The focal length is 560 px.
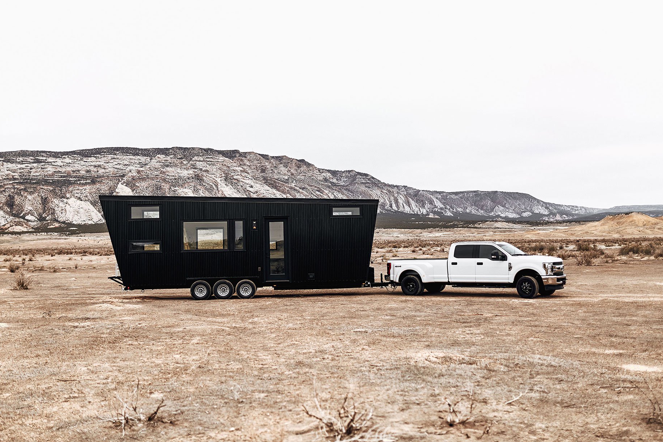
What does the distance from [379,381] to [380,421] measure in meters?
1.59

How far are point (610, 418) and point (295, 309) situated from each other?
1035cm

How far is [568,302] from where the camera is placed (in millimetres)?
16458

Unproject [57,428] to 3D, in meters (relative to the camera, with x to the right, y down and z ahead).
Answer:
(-2.89, 2.19, 5.87)

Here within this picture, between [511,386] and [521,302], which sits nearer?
[511,386]

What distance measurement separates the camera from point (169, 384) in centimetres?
755

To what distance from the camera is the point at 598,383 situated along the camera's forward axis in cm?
738

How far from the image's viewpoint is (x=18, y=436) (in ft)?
18.5

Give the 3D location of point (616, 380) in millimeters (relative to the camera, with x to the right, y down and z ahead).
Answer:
(3808, 2130, 7496)

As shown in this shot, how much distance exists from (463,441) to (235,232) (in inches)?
539

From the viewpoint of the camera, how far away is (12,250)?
226 ft

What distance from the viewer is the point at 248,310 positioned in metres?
15.2

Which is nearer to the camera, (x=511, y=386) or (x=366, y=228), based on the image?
(x=511, y=386)

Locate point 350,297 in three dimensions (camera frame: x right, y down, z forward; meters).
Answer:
(0.62, 2.58, 18.78)

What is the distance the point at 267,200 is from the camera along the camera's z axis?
18.5 metres

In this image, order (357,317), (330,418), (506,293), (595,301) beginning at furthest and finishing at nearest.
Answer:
(506,293)
(595,301)
(357,317)
(330,418)

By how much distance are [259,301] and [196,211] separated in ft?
11.6

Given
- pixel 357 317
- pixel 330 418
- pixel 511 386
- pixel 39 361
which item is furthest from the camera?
pixel 357 317

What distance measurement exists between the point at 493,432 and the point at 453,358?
10.6 feet

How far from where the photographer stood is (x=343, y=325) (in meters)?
12.4

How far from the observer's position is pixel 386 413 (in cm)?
622

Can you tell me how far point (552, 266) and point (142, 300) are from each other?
43.6ft

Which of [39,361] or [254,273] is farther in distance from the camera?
[254,273]
